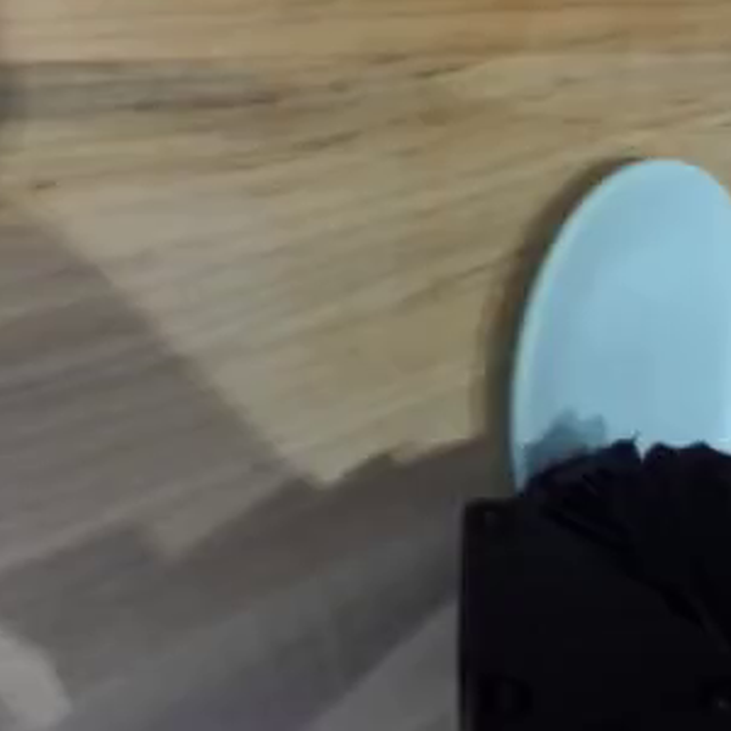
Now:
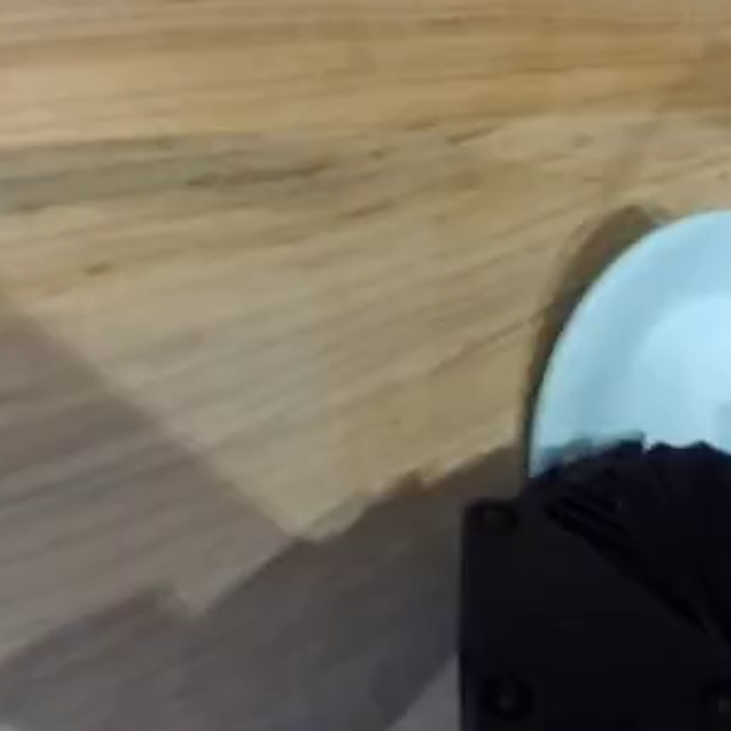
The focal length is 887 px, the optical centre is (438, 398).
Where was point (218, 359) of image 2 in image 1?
[166, 280]
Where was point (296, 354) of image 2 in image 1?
[249, 280]
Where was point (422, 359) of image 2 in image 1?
[386, 292]
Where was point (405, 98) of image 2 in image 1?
[370, 31]
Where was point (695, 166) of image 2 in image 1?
[696, 113]
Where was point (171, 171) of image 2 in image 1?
[118, 94]
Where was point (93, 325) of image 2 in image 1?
[37, 239]
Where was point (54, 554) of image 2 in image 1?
out of view
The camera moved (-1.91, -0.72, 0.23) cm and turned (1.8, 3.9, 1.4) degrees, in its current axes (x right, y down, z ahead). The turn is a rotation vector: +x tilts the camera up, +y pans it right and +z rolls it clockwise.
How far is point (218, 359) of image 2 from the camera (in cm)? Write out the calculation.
Match in image 1: (166, 280)
Lens distortion: small
With the camera's turn undone = (166, 280) rotated by (-1.8, -3.9, -1.4) degrees = (97, 313)
Parallax in x = 97 - 218 = -121 px
Pixels from centre = 97 - 438 = -341 px
Depth = (focal length * move right - pixels from centre * move ahead) / parallax = (887 * (-1.91) - (-341) * 0.23) / (-121) = (-1694.17 - (-78.43)) / (-121) = -1615.74 / (-121) = 13.4 cm
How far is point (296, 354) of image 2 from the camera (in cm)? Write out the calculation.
Match in image 1: (249, 280)
Lens distortion: small
With the camera's turn undone = (249, 280) rotated by (-1.8, -3.9, -1.4) degrees = (183, 312)
Parallax in x = 183 - 296 = -113 px
Pixels from centre = 183 - 438 = -255 px
Depth = (focal length * move right - pixels from centre * move ahead) / parallax = (887 * (-1.91) - (-255) * 0.23) / (-113) = (-1694.17 - (-58.65)) / (-113) = -1635.52 / (-113) = 14.5 cm
